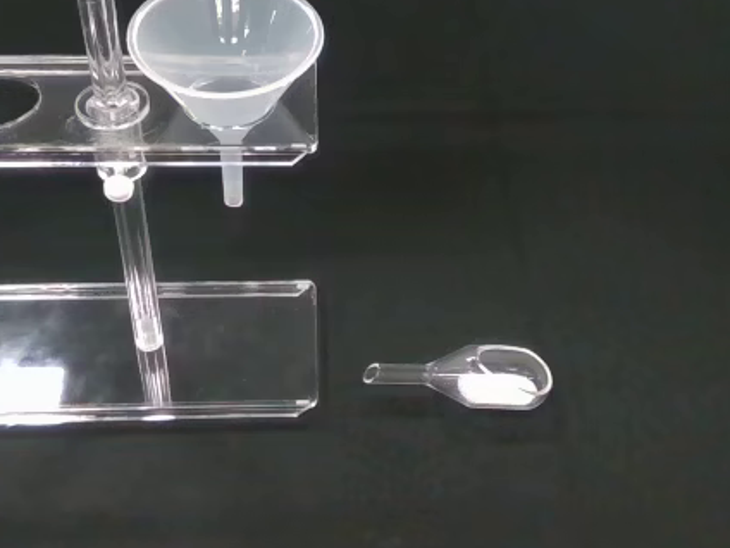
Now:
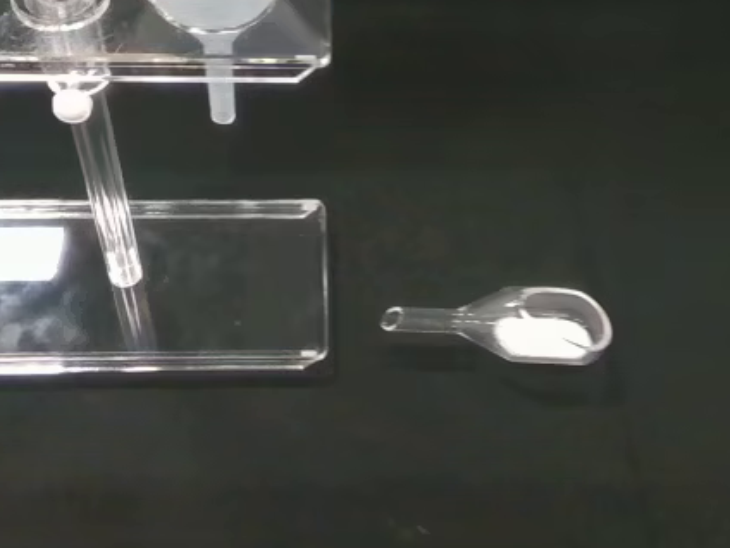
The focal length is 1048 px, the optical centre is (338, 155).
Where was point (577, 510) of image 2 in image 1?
[526, 526]
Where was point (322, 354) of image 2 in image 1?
[313, 403]
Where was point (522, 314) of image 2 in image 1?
[481, 369]
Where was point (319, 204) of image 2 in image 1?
[311, 284]
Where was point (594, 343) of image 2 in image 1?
[539, 391]
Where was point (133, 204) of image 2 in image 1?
[158, 284]
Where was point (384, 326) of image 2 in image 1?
[365, 379]
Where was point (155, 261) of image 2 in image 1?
[174, 330]
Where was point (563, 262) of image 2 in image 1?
[516, 329]
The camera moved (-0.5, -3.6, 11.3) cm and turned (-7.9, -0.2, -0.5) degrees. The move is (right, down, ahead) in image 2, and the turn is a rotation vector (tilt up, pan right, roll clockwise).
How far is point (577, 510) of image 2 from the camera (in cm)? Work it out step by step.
Match in image 1: (526, 526)
Lens distortion: small
Corrected for the turn = (526, 526) rotated by (7.9, 0.2, 0.5) degrees = (520, 372)
Disparity in y = 372 - 510 = -138 px
Pixels from centre = 372 - 155 = 217 px
Depth = (focal length * move down - pixels from centre * move ahead) / disparity = (1048 * (-3.6) - 217 * 11.3) / (-138) = (-3772.8 - 2452.1) / (-138) = -6224.9 / (-138) = 45.1 cm
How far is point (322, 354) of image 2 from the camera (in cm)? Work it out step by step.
Match in image 1: (313, 403)
Lens distortion: small
Corrected for the turn = (313, 403) rotated by (7.9, 0.2, 0.5) degrees = (316, 254)
Disparity in y = 254 - 354 = -100 px
Pixels from centre = 254 - 155 = 99 px
Depth = (focal length * move down - pixels from centre * move ahead) / disparity = (1048 * (-3.6) - 99 * 11.3) / (-100) = (-3772.8 - 1118.7) / (-100) = -4891.5 / (-100) = 48.9 cm
